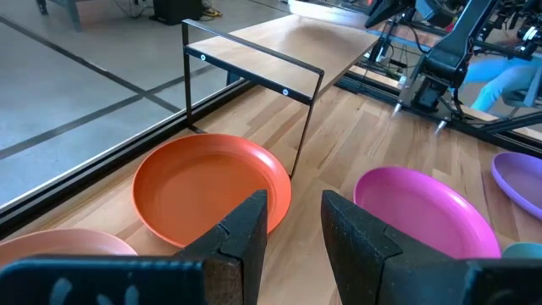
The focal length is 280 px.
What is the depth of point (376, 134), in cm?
57.2
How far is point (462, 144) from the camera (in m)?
0.604
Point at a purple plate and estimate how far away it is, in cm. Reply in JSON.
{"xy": [517, 169], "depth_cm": 54.9}
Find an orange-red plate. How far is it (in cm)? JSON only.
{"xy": [206, 170], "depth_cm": 39.9}
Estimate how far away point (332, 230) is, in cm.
9.0
